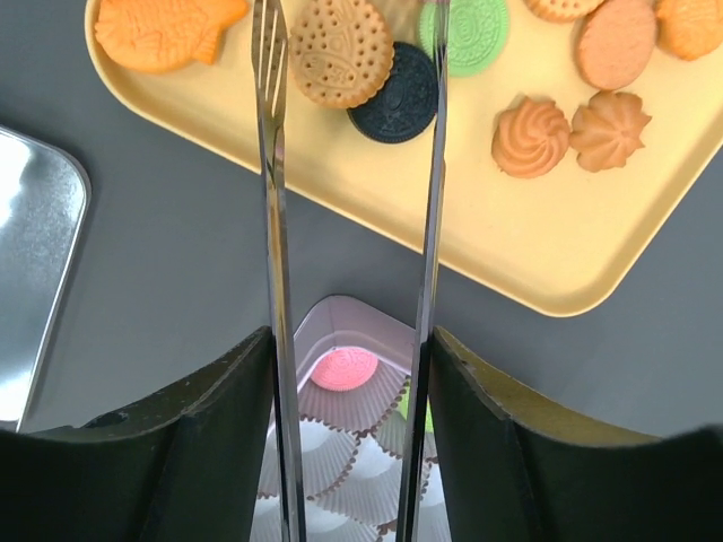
If the fish-shaped cookie at (151, 36) rolls and bumps the round tan cookie at (340, 44), does the round tan cookie at (340, 44) get pushed right or left as the camera sees it?
Right

Which side of the image, left or right, is nearer to the yellow tray at (554, 239)?
Right

Reading the picture like a line of English text, which of the fish-shaped cookie at (151, 36) or the black cookie at (402, 107) would you reach first?
The fish-shaped cookie

